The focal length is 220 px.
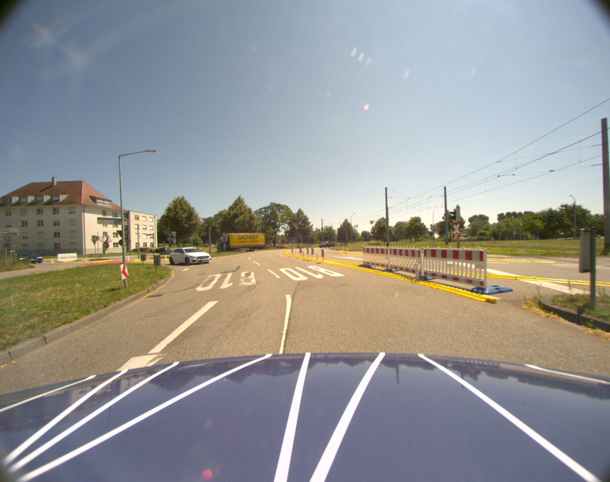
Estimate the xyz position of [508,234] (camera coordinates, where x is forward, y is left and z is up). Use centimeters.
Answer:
(7291, -6873, 231)

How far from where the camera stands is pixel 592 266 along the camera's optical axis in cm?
886

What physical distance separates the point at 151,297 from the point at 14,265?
20966 mm

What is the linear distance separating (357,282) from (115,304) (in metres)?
7.31

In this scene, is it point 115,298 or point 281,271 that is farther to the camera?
point 281,271

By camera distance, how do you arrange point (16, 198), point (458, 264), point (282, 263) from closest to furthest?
point (458, 264) → point (282, 263) → point (16, 198)

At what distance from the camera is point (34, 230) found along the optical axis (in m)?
52.6

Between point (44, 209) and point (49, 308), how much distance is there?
72.0m

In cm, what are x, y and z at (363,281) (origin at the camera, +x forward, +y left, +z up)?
(817, -220, -150)

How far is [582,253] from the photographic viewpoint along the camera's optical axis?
13.0 metres

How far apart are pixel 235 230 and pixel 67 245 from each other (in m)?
41.9

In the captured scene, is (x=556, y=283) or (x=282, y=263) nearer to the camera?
(x=556, y=283)

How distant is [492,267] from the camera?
16.5 feet

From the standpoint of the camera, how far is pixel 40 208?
52545mm

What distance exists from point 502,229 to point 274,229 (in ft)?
242

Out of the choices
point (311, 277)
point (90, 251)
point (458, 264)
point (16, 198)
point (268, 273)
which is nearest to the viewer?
point (458, 264)

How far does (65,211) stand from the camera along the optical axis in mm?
52225

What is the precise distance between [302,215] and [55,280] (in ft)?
176

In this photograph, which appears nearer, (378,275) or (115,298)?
(115,298)

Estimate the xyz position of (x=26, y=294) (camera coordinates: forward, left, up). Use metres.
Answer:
(8.06, 10.05, -1.93)

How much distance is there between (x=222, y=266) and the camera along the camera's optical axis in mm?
15856

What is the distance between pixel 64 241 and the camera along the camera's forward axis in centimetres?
5212

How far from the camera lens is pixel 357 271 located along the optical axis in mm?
10304
